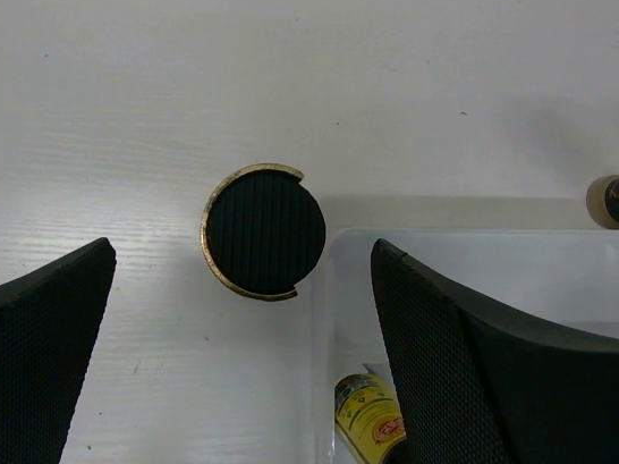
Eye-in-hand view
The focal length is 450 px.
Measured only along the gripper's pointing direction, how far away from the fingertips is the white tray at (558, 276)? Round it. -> 0.08 m along the approach axis.
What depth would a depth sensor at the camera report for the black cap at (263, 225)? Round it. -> 0.14 m.
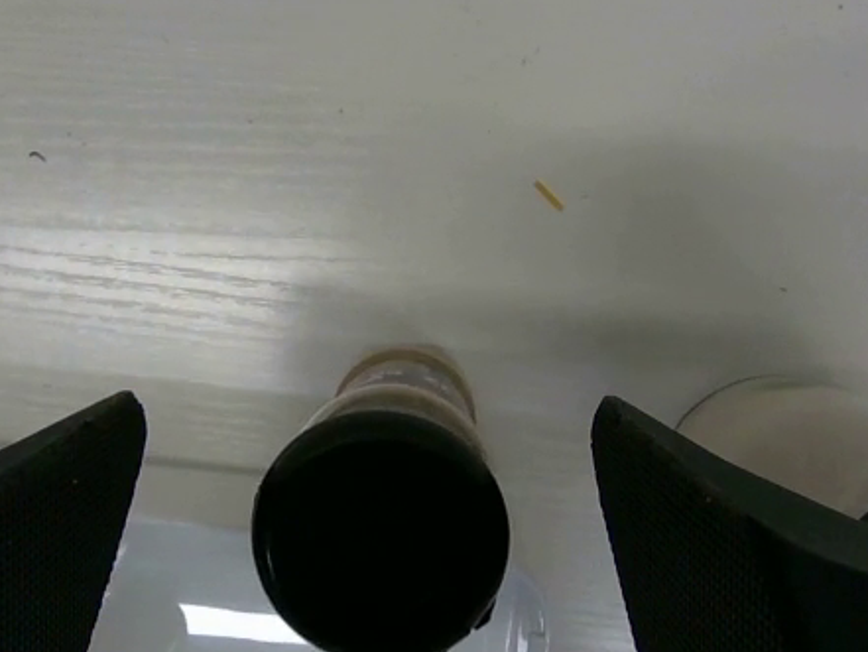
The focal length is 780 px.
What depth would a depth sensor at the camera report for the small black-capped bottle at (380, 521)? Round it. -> 0.12 m.
